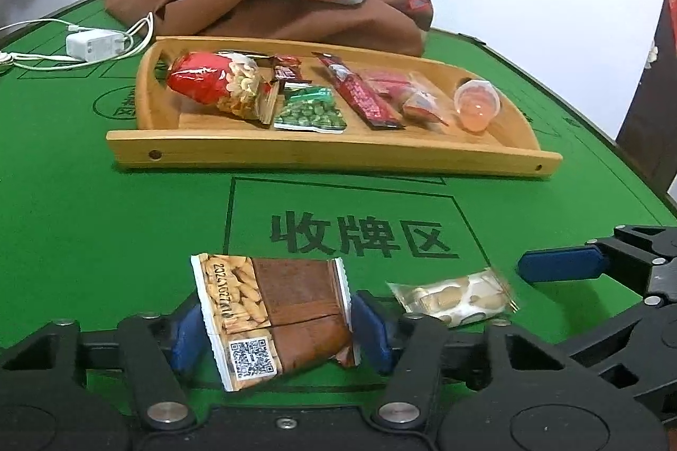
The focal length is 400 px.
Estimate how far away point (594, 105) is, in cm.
100.6
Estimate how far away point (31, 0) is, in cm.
78.1
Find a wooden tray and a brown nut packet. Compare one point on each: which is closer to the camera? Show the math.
Wooden tray: pixel (181, 132), depth ≈ 23.6 cm
Brown nut packet: pixel (275, 316), depth ≈ 14.0 cm
Depths: 14.0 < 23.6
Closer: brown nut packet
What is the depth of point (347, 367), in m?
0.151
